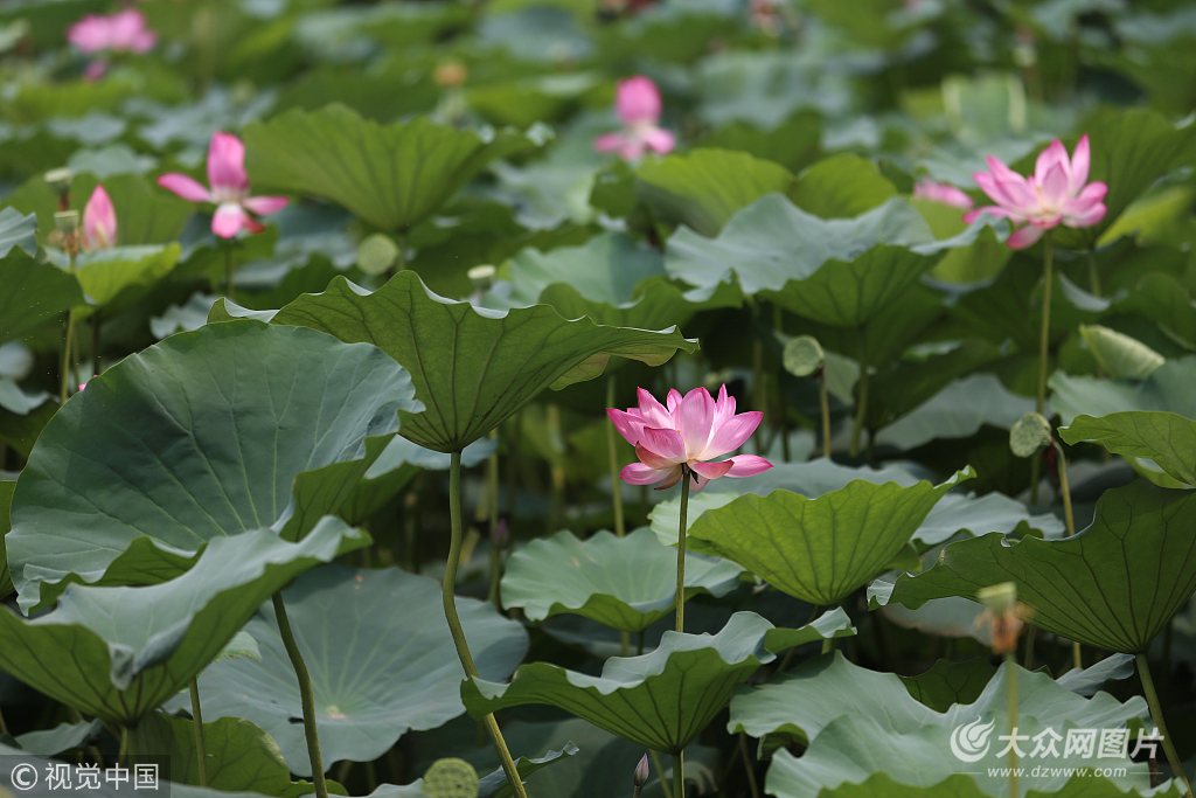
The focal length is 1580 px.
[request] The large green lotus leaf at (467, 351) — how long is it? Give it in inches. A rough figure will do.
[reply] About 21in.
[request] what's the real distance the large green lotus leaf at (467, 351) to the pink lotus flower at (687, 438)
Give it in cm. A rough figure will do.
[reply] They're about 26cm apart.
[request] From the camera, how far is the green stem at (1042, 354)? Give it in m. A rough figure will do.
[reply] The green stem at (1042, 354) sits about 2.18m away.
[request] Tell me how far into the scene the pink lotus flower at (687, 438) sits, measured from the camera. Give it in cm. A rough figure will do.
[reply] I'd estimate 173cm.
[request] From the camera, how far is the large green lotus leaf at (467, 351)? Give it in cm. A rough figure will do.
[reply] I'd estimate 170cm.
